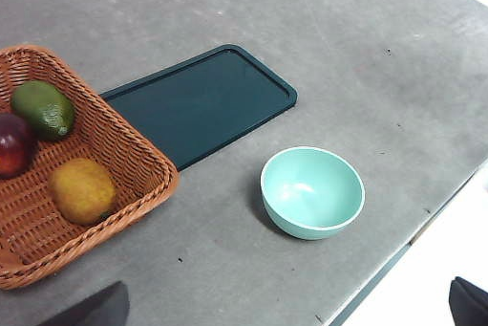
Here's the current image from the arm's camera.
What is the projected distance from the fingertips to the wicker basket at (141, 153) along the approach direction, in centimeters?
About 34.3 cm
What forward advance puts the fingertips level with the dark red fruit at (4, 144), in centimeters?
About 32.0 cm
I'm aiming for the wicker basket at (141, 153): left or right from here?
Left
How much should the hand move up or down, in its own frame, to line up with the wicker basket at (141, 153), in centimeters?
Down by 5.8 cm
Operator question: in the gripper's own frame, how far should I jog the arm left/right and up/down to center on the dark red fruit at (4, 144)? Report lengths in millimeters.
Left by 289 mm, down by 43 mm
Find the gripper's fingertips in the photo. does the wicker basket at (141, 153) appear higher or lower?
Higher
